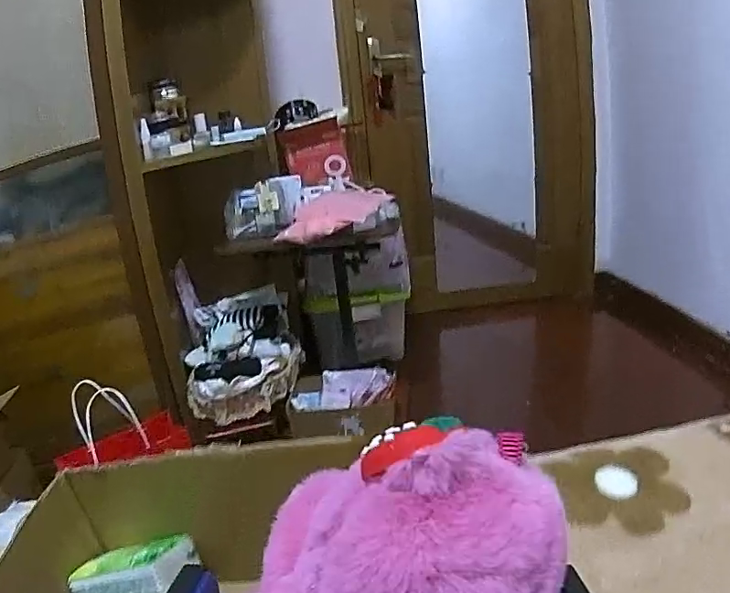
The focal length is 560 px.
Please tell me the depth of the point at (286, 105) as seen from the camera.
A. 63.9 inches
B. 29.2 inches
A. 63.9 inches
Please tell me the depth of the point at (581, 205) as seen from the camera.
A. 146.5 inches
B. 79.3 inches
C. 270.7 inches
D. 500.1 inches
B. 79.3 inches
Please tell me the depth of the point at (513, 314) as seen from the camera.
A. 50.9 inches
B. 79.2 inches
B. 79.2 inches
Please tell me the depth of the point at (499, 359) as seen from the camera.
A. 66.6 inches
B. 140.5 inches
A. 66.6 inches
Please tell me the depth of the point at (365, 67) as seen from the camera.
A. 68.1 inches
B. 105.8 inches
A. 68.1 inches
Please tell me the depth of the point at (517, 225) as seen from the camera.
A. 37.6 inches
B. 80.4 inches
B. 80.4 inches
